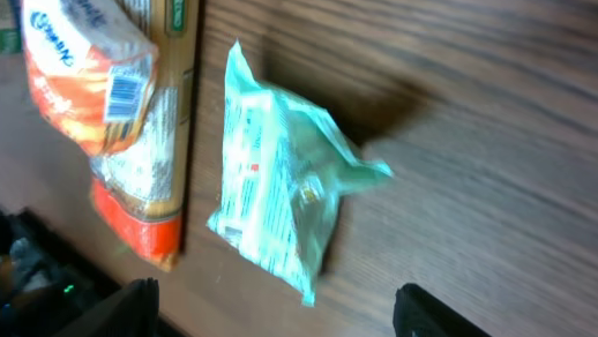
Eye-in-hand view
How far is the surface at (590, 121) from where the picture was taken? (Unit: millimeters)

122 millimeters

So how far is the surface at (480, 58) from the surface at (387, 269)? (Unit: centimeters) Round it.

11 centimeters

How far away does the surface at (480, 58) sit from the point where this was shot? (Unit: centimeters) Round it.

13 centimeters

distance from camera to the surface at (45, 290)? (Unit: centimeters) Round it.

38 centimeters

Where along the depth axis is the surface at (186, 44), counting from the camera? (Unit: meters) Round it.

0.18 meters

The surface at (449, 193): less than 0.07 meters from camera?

nope

